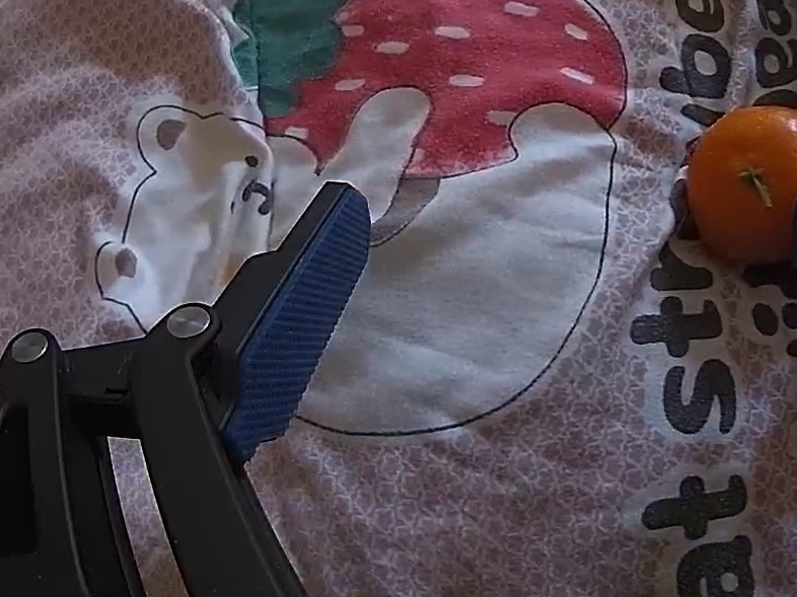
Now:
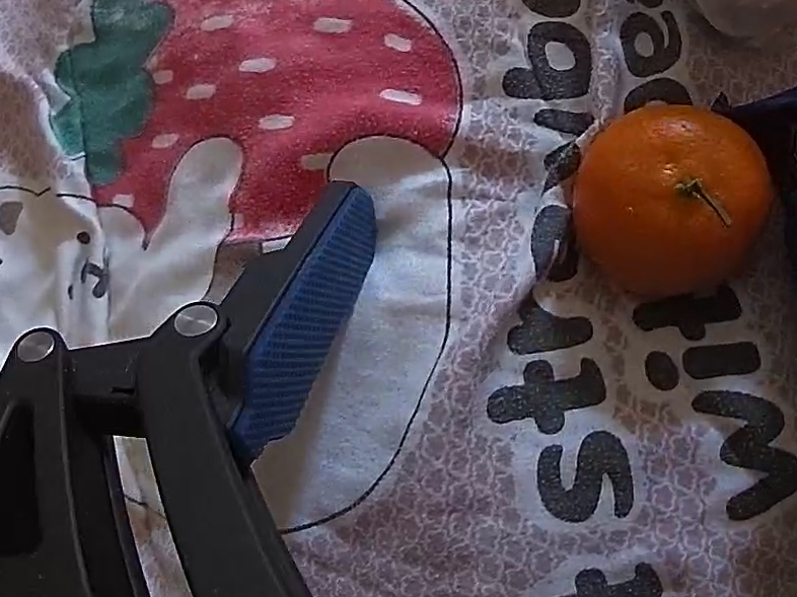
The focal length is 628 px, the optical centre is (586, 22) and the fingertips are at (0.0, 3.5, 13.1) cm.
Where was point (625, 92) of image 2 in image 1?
[753, 98]
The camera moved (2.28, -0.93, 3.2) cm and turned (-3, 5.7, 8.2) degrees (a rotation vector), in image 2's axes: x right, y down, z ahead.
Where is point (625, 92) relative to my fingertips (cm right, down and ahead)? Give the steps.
In image 1: (753, 98)
Lens distortion: too large to triangulate
Depth by eye ≈ 13.7 cm
Right of the camera = (x - centre x) × depth / focal length = (625 - 586) × 13.7 / 628 = 0.9 cm
Down from the camera = (y - centre y) × depth / focal length = (92 - 22) × 13.7 / 628 = 1.5 cm
Offset = (right, down, depth) - fingertips = (0.9, 1.5, 13.7) - (0.0, 3.5, 13.1) = (0.9, -2.0, 0.6) cm
Between the fingers? maybe
